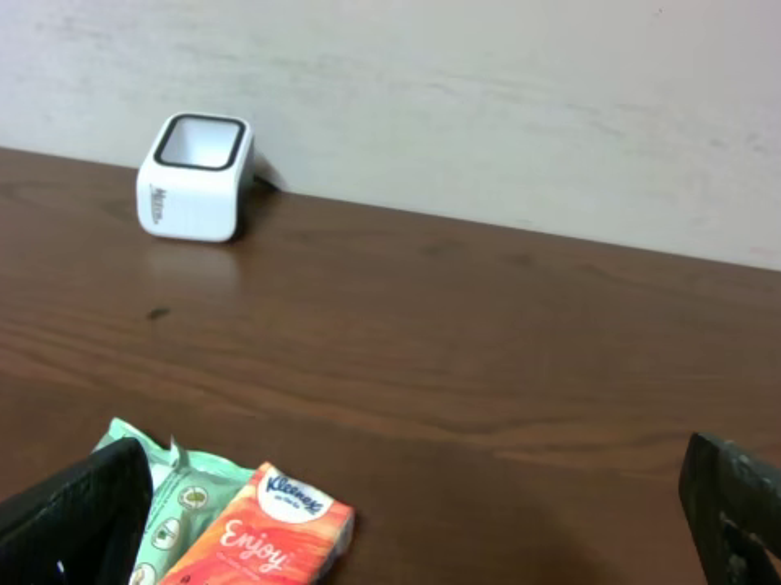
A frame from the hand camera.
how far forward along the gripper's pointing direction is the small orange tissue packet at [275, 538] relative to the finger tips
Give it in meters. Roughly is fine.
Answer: 0.08
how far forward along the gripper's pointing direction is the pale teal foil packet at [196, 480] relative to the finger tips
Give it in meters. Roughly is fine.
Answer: 0.11
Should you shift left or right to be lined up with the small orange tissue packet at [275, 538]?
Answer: left
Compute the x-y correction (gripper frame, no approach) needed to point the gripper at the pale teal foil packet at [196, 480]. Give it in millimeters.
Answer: left 96; down 106
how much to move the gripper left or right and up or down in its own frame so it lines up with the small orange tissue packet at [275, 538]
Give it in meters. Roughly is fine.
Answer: left 0.05; down 0.11
